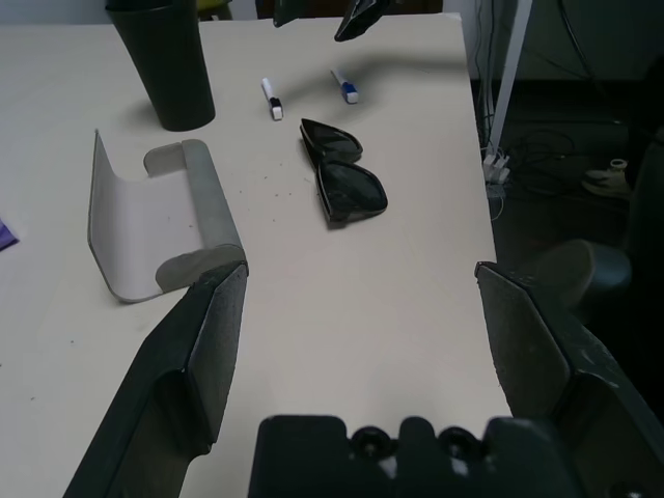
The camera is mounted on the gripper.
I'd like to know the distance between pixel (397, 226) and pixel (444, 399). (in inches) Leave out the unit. 5.1
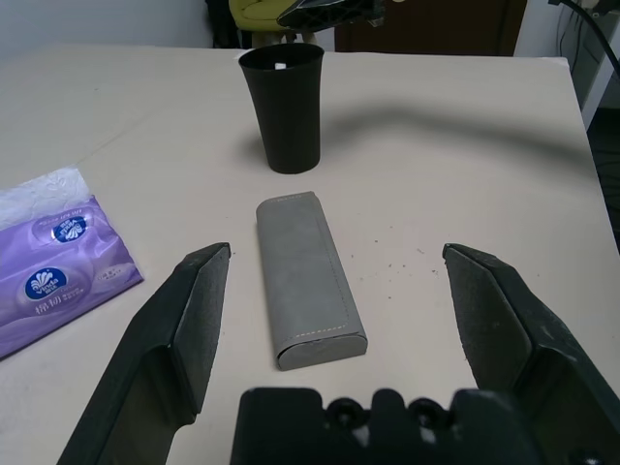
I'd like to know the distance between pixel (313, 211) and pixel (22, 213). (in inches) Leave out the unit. 8.4
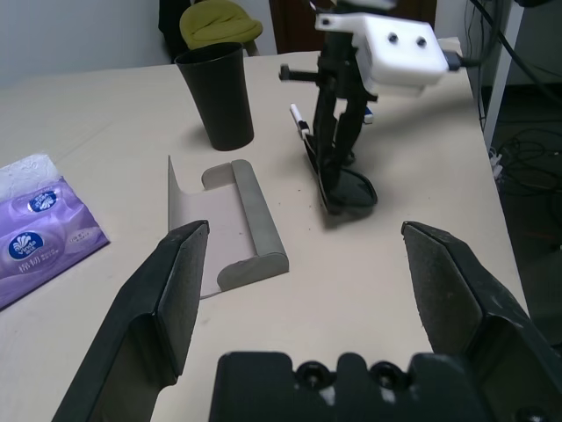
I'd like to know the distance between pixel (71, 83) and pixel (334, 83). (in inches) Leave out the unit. 34.3
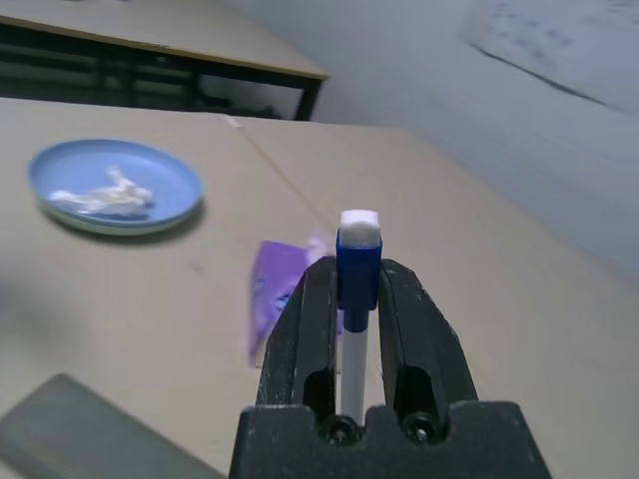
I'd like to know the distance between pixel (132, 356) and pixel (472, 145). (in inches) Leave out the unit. 56.8
